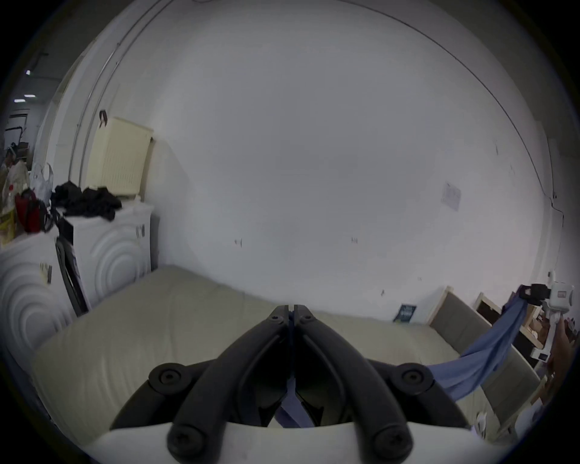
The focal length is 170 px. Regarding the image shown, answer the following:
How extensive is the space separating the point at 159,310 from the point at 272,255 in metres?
0.674

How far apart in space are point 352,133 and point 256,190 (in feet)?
2.087

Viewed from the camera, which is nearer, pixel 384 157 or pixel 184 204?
pixel 384 157

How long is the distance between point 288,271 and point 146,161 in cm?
130.4

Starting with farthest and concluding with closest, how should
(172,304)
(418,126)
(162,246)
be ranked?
(162,246)
(418,126)
(172,304)

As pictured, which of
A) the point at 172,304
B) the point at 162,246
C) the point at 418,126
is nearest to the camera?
the point at 172,304

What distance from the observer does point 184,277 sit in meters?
0.888

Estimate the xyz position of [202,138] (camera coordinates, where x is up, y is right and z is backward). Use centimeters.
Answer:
(57.9, -53.7, -86.8)

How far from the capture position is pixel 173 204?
3.161ft

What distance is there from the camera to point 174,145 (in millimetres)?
880

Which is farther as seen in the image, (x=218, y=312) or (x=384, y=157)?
(x=384, y=157)

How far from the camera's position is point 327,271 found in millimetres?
992

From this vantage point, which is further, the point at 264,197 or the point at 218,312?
the point at 264,197

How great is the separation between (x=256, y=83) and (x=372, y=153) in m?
0.816

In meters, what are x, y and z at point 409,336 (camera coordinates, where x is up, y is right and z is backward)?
(-0.692, 0.795, -0.820)

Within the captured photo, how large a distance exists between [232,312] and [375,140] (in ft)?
3.999

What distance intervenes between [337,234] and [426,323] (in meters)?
1.138

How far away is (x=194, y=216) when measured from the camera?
97.1 centimetres

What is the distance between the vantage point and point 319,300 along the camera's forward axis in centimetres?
103.1

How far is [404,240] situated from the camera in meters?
0.935

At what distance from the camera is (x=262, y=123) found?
840 millimetres

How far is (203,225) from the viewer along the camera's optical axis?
0.980 m

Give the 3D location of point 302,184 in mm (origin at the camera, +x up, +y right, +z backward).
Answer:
(263, 65, -902)
